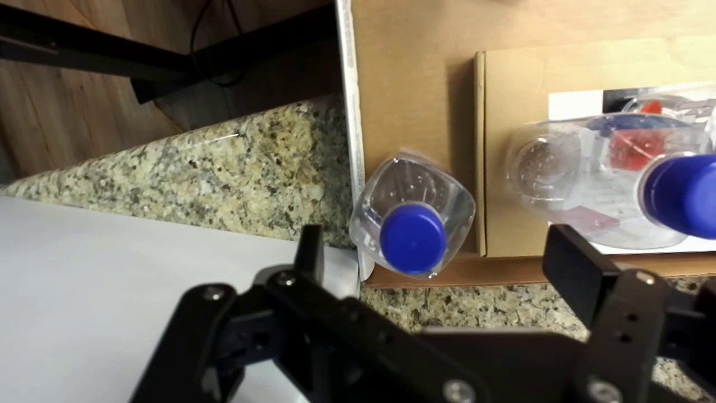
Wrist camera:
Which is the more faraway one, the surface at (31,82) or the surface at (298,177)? surface at (31,82)
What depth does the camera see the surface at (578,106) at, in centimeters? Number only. 31.0
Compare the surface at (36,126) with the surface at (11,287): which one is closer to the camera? surface at (11,287)
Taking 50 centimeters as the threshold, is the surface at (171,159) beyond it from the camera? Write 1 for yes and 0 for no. 0
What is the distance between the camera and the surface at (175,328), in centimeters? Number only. 9.6
